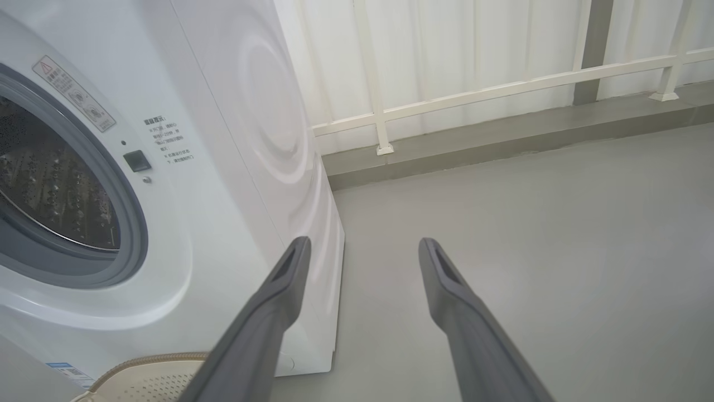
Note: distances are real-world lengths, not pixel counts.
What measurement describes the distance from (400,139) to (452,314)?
4.291 feet

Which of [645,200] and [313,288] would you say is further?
[645,200]

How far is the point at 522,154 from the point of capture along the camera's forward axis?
1.06m

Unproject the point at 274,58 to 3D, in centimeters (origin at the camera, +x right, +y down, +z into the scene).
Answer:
(-15.0, -30.2, 49.8)

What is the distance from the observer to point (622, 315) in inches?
19.46

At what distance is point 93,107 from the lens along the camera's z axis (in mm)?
268

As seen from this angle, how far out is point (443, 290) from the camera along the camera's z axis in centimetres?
8.2

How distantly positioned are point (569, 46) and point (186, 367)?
5.003 feet

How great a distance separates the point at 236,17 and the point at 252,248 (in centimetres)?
31.6

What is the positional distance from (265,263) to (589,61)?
138.2cm

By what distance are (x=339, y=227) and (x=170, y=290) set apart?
48.6 centimetres

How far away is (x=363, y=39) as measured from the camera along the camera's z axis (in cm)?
96.9

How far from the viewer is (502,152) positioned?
1.06 meters

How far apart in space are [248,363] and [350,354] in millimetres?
560

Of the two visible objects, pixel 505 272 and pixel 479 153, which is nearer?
pixel 505 272

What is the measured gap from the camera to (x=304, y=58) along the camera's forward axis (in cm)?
107.5

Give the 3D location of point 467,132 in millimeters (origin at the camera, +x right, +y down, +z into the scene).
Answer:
(489, -400, 1194)

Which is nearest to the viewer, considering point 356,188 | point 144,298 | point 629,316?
point 144,298

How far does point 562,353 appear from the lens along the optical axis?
469 millimetres

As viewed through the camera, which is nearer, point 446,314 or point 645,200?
point 446,314

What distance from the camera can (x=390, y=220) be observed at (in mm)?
922

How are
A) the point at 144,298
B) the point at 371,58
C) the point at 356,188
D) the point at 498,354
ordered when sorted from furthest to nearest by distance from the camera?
the point at 356,188 → the point at 371,58 → the point at 144,298 → the point at 498,354

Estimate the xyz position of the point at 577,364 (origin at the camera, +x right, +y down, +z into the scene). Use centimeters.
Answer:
(37.7, 24.1, 45.0)
